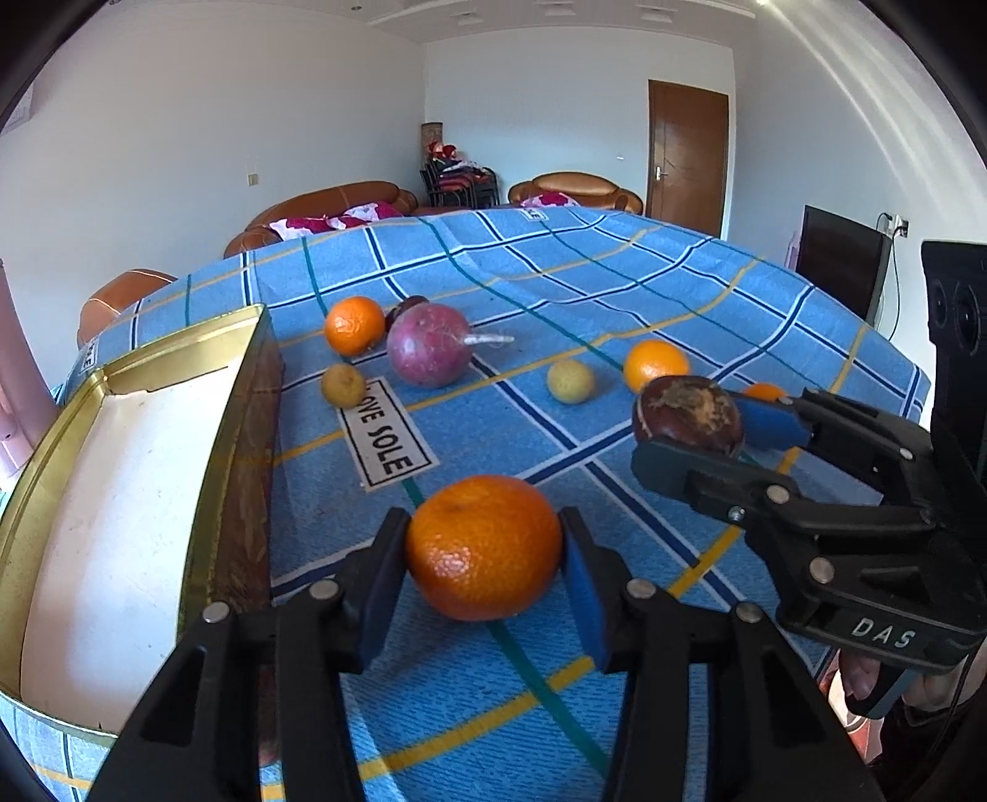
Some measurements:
**Tell me which of the large purple-red fruit @ column 430, row 355 and the dark fruit @ column 690, row 410 sits nearer to the lens.**
the dark fruit

**Depth estimate for the blue checked cloth, please. Round it.**
9 centimeters

**What's the depth to the gold tin? Round it.**
10 centimeters

**narrower than 10 centimeters, the large purple-red fruit @ column 430, row 355? True or false?**
true

**What's the 3D distance the gold tin @ column 227, row 566 to the dark fruit @ column 690, row 410? Round it.**
16 centimeters

